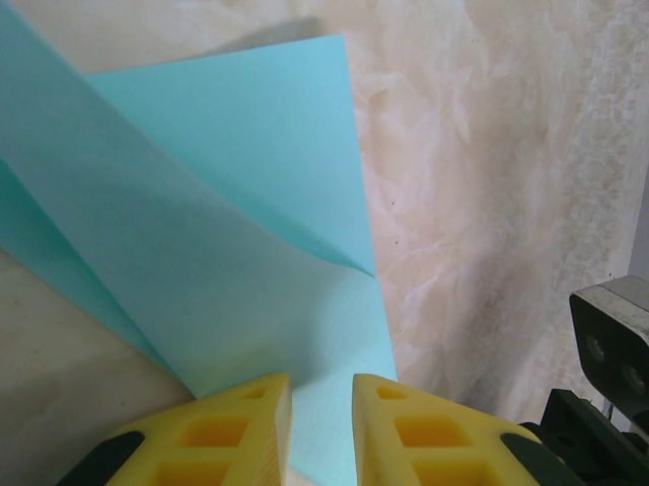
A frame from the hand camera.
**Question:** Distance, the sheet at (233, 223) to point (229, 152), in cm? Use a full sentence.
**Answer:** The direct distance between the sheet at (233, 223) and point (229, 152) works out to 1.4 cm.

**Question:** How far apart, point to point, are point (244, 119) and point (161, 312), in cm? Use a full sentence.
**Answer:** In the real scene, point (244, 119) and point (161, 312) are separated by 3.9 cm, point to point.

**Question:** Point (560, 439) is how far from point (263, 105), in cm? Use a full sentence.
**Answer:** The real-world distance between point (263, 105) and point (560, 439) is approximately 15.8 cm.

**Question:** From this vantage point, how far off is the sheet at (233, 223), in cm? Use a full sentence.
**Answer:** The estimated depth of the sheet at (233, 223) from the camera is 7.8 cm.

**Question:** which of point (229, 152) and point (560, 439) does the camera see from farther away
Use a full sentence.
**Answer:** Of point (229, 152) and point (560, 439), the one with the larger depth is point (560, 439).

